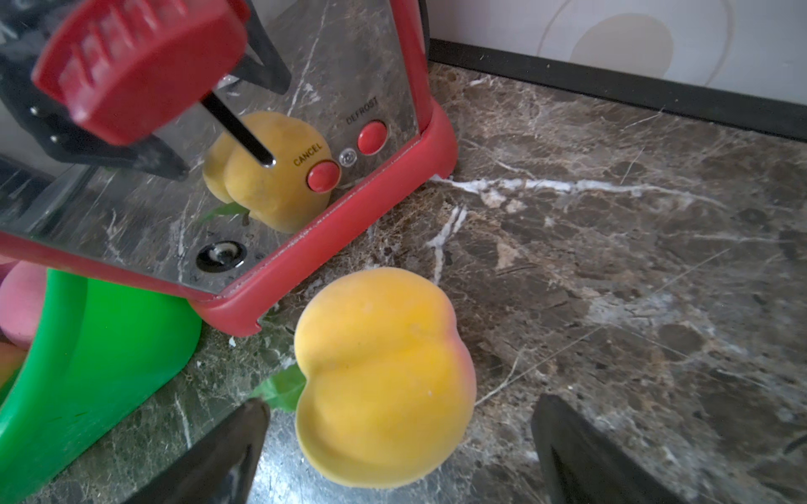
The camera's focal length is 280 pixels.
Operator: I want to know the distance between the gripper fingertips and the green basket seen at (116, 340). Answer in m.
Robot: Measured at the fingertips, my distance to the green basket is 0.160 meters.
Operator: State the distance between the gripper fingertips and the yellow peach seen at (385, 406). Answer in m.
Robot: From the fingertips, the distance to the yellow peach seen at (385, 406) comes to 0.006 meters.
